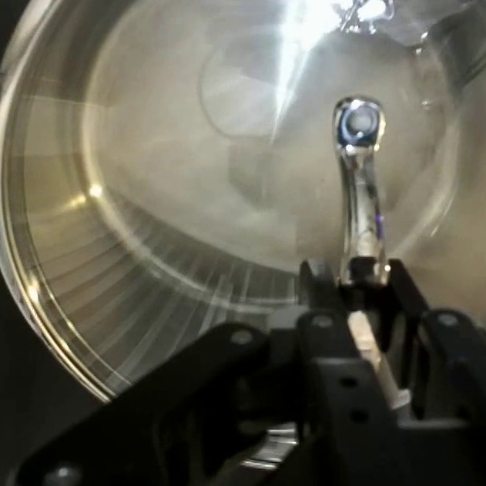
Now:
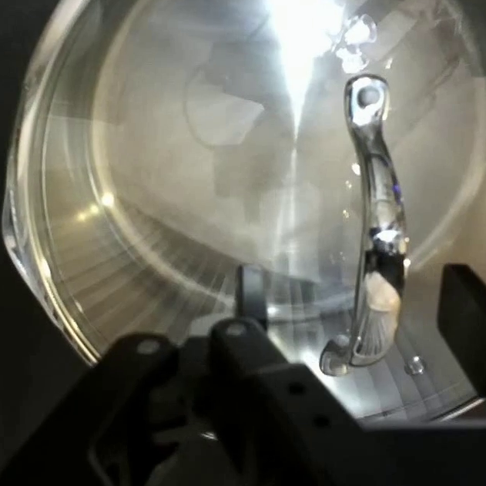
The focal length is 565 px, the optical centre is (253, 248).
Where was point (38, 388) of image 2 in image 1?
[48, 357]
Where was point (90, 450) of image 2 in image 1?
on the gripper
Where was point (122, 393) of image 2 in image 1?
on the gripper
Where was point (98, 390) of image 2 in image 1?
on the gripper
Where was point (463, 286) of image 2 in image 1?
on the gripper
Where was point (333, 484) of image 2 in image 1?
on the gripper
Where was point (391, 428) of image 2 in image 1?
on the gripper
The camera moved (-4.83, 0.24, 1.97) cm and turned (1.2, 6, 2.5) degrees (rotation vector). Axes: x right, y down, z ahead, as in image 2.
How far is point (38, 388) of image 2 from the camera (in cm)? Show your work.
In image 1: (48, 357)
Lens distortion: small
Without the rotation = (48, 357) rotated by (-1.2, -6, -2.5) degrees = (-17, 385)
Parallax in x = -17 − 38 = -55 px
Pixels from centre = -17 − 253 = -270 px
Depth = (focal length × move right − pixels from centre × move ahead) ÷ parallax = (565 × (-4.83) − (-270) × 1.97) ÷ (-55) = (-2728.95 − (-531.9)) ÷ (-55) = -2197.05 ÷ (-55) = 39.9 cm
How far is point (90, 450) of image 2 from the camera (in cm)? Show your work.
In image 1: it moves with the camera, so can't triangulate
Depth ≈ 8.8 cm
